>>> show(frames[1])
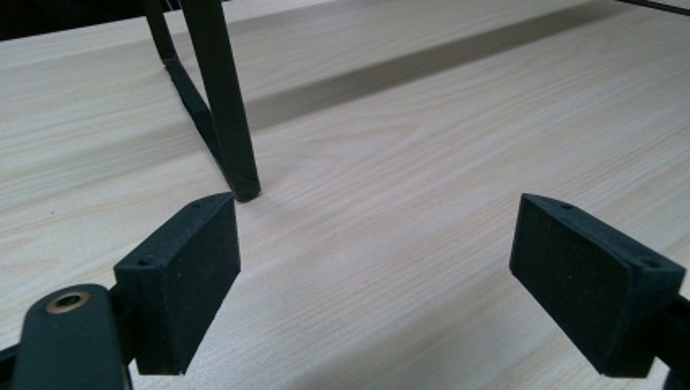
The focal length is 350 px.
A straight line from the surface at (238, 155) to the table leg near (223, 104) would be 2.1 centimeters long.
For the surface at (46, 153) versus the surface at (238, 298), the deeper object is the surface at (46, 153).
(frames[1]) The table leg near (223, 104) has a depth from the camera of 11.0 centimeters.
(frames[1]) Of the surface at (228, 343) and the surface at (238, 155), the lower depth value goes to the surface at (228, 343).
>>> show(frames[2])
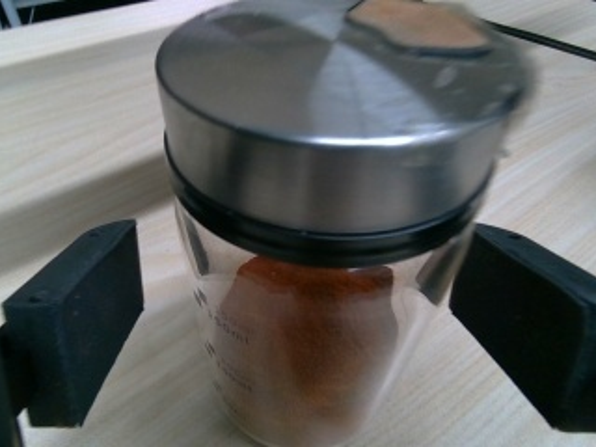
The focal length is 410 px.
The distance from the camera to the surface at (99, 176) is 17.4 centimeters.
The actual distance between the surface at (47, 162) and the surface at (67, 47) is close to 15.2 centimeters.
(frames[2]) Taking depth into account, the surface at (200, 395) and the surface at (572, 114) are 24.3 centimeters apart.
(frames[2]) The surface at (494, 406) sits 11.2 centimeters from the camera.
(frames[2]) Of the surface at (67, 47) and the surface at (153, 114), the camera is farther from the surface at (67, 47).
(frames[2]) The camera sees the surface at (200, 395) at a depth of 10.8 centimeters.
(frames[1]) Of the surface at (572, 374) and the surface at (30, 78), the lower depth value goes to the surface at (572, 374).
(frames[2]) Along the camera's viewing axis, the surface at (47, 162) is 17.9 centimeters out.
